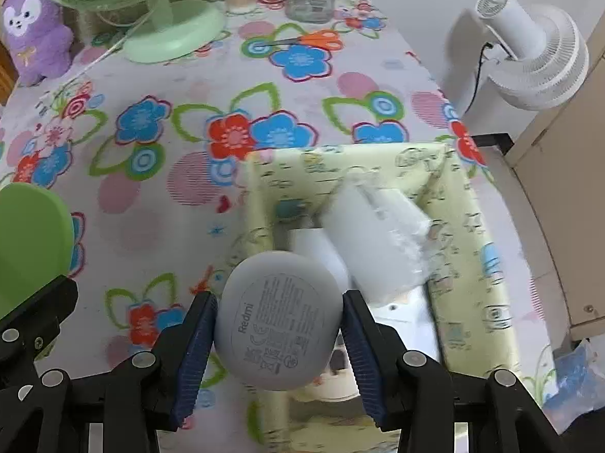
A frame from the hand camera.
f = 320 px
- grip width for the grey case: 0.043 m.
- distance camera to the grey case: 0.105 m.
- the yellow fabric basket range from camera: 0.185 m.
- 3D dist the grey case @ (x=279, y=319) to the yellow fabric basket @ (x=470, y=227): 0.155 m.
